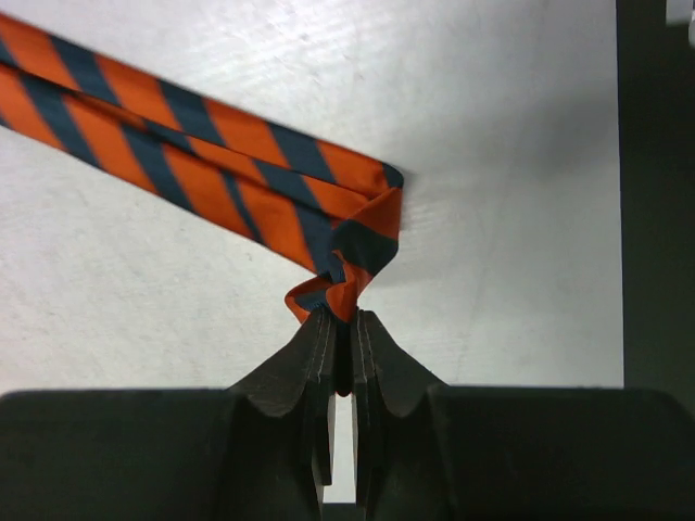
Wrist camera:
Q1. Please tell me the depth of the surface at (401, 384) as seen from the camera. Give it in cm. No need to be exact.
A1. 8 cm

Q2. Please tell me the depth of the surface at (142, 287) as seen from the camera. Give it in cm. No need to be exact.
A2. 28 cm

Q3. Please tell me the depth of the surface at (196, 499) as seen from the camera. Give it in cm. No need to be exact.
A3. 3 cm

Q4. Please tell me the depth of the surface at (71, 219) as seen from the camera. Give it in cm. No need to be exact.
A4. 26 cm

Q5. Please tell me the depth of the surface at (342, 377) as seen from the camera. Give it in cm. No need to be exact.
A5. 12 cm

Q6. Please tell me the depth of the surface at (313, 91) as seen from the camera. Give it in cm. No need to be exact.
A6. 20 cm

